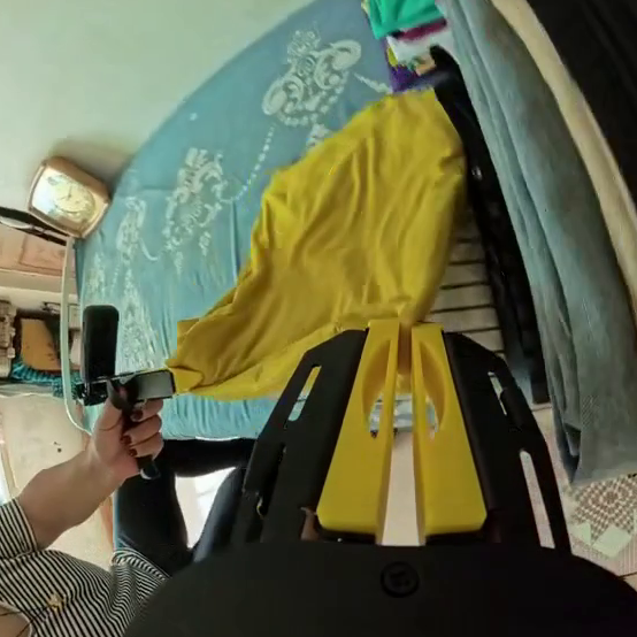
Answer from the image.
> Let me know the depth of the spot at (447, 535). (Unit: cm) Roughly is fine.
5 centimetres
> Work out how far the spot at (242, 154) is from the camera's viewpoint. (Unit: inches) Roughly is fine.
25 inches
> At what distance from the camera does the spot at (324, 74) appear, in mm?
524 millimetres
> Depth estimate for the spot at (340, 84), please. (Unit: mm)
497 millimetres
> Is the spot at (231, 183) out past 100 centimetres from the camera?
No
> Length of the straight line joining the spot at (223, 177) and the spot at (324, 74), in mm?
289 millimetres
